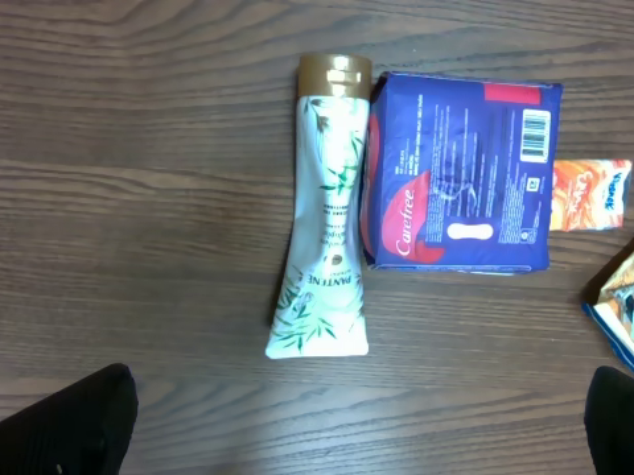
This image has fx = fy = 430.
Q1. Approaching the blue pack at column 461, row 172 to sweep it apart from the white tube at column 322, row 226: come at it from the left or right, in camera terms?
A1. left

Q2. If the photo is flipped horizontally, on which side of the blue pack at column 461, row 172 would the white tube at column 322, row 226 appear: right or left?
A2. right

